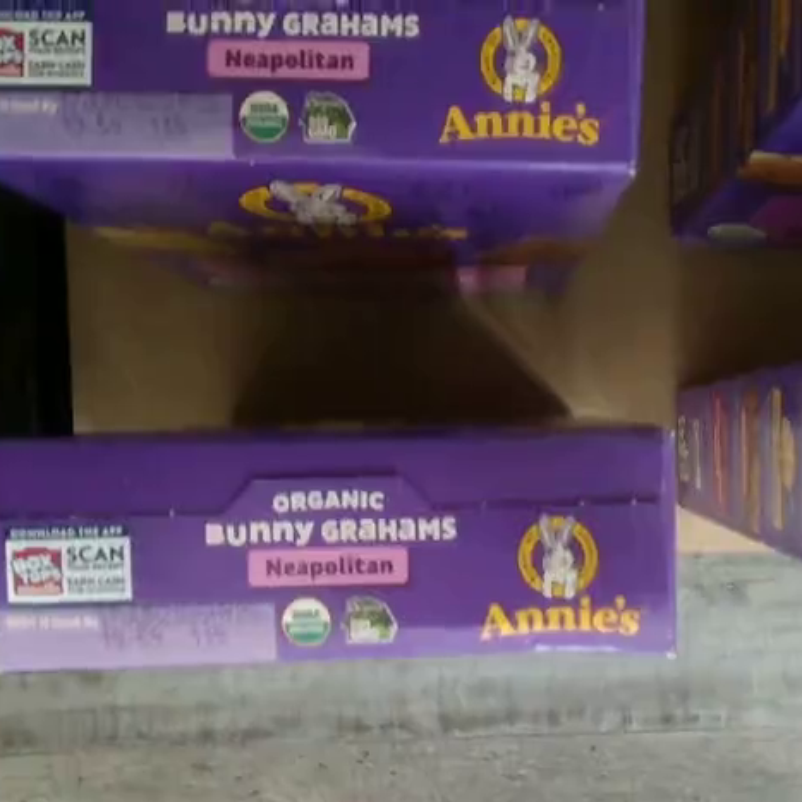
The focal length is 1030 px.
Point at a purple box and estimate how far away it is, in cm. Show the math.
Pixel: (167, 550)
Edge pixels: (329, 437), (334, 658)
Size in pixels = √((334 − 329)² + (658 − 437)²) = 221 px
True size ≈ 4.4 cm
Depth = focal length × true size / size in pixels = 1030 × 4.4 / 221 = 20.5 cm
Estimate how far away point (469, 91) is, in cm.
20.4
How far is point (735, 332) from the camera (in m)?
0.401
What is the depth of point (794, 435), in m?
0.244
